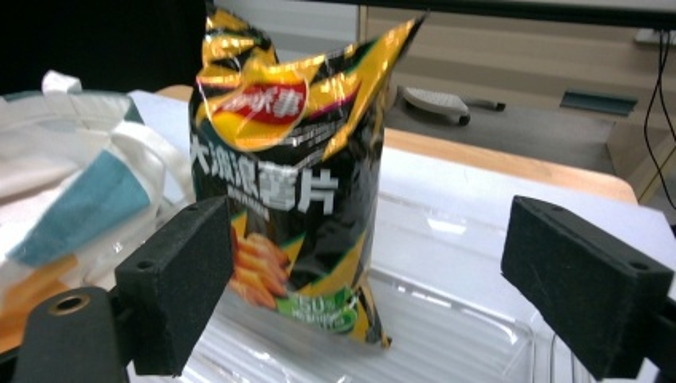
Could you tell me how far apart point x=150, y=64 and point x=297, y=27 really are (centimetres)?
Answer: 66.2 centimetres
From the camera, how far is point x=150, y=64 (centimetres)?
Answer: 150.7 centimetres
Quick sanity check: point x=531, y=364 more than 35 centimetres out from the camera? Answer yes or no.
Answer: No
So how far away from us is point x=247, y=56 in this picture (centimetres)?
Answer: 21.2 centimetres
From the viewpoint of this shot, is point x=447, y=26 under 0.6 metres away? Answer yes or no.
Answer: No
